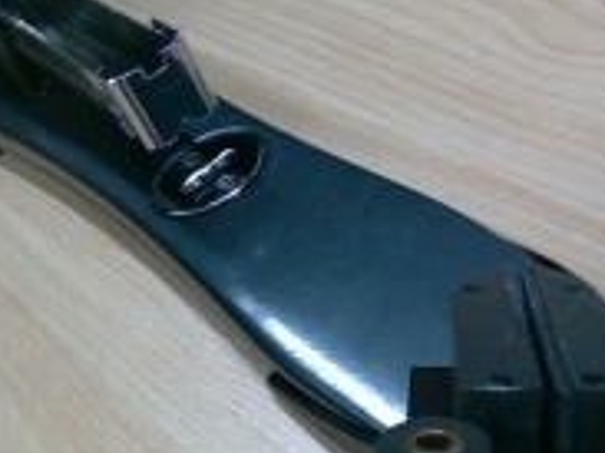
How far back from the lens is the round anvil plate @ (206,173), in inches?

6.8

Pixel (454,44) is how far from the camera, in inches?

8.1

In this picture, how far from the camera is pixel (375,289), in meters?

0.138

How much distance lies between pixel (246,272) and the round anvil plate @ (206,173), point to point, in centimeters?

3.1

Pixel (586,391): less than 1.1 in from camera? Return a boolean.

False

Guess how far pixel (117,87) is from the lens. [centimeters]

15.2

